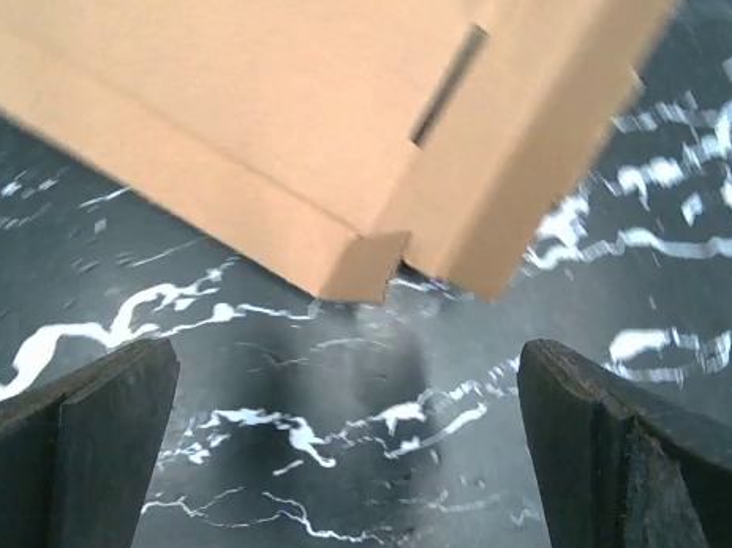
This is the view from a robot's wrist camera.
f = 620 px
Let me know whether the sheet at (343, 89) is farther from the camera than 600 mm.
A. Yes
B. No
B. No
What is the depth value of pixel (0, 120)?
A. 468 mm
B. 239 mm
C. 915 mm
B. 239 mm
From the camera, how far is pixel (247, 35)?
A. 241 mm
B. 417 mm
A. 241 mm
what depth is pixel (422, 225) at
A. 229 mm
B. 77 mm
C. 395 mm
D. 133 mm
A. 229 mm
distance from camera to pixel (60, 304)?
A. 360 mm
B. 233 mm
B. 233 mm
